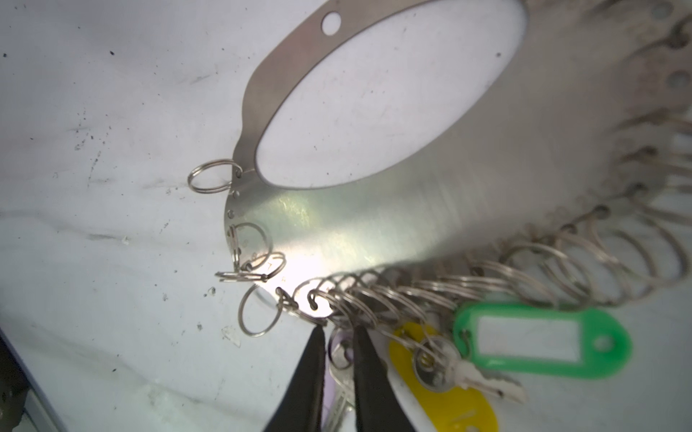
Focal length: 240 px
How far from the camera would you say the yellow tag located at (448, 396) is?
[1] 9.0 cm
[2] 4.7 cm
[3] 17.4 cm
1
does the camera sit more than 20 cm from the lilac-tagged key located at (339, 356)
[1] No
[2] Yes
1
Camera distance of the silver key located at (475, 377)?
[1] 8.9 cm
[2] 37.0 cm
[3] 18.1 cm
1
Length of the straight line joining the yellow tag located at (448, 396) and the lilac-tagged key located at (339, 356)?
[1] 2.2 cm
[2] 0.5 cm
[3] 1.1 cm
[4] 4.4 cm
4
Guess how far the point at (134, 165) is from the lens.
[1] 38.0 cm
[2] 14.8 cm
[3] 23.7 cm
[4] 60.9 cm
2
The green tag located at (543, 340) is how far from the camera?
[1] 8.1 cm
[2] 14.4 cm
1
